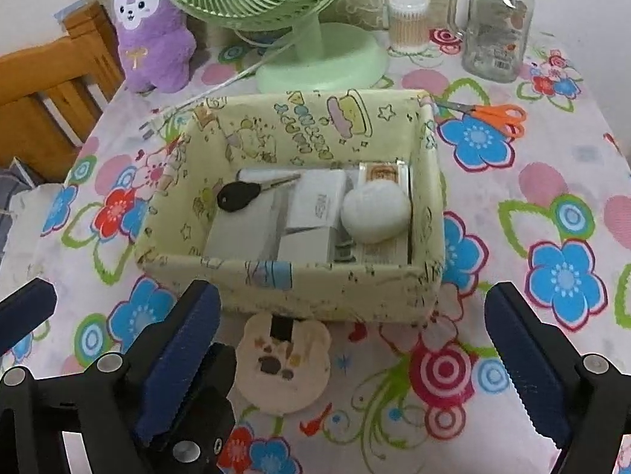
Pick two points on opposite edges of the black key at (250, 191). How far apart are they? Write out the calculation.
Real size ≈ 7.6 cm
Edges: (217, 202), (299, 175)
Apparent size = √((299 - 217)² + (202 - 175)²) = 86 px
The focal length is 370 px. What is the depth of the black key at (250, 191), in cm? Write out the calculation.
Depth = focal length · real size / apparent size = 370 · 7.6 / 86 = 32.7 cm
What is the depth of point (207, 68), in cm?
51.6
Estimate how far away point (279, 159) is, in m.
0.343
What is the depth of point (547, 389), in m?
0.067
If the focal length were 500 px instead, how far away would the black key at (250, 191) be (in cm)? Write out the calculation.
Depth = focal length · real size / apparent size = 500 · 7.6 / 86 = 44.2 cm
